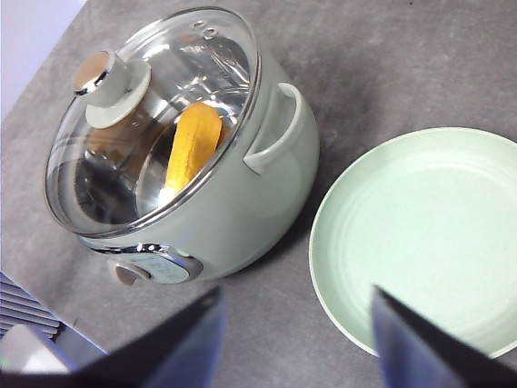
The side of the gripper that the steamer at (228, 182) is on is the left.
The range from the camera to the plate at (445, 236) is 33.9 centimeters.
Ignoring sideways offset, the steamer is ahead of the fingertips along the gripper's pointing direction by 18.9 centimeters.
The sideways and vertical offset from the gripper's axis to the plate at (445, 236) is 12.2 centimeters right and 6.5 centimeters down.
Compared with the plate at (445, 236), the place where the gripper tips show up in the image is lower.
